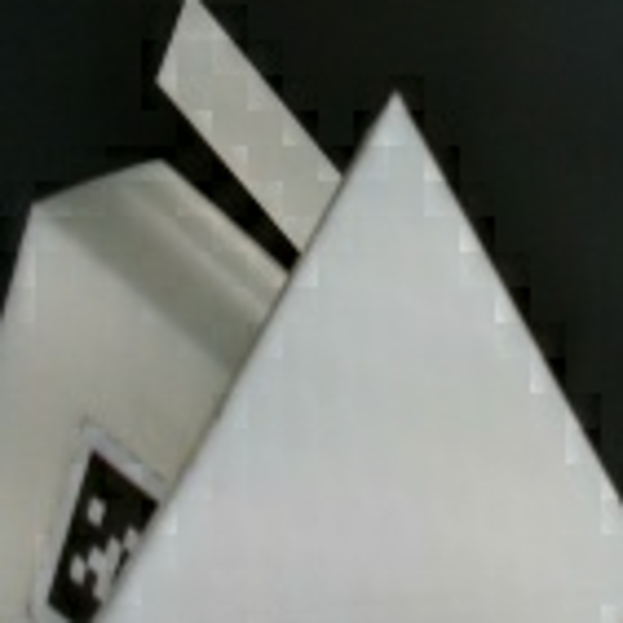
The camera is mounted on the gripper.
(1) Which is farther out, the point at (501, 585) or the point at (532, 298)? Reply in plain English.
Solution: Between the point at (501, 585) and the point at (532, 298), the more distant from the lens is the point at (532, 298).
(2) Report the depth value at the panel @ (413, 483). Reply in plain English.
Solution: Looking through the camera, the panel @ (413, 483) is about 0.102 m away.
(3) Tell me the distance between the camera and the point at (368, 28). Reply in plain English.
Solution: The point at (368, 28) lies at roughly 0.263 m from the camera.
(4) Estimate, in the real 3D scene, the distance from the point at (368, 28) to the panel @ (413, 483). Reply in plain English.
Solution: distance from the point at (368, 28) to the panel @ (413, 483) is roughly 0.177 m
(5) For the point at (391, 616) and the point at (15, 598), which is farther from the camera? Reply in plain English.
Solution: For the point at (391, 616) versus the point at (15, 598), the deeper object is the point at (15, 598).
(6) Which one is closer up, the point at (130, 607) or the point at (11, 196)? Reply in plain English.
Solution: Of the two, the point at (130, 607) and the point at (11, 196), the one nearest the camera is the point at (130, 607).
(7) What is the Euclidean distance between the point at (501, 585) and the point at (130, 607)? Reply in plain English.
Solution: The distance of the point at (501, 585) from the point at (130, 607) is about 0.054 m.
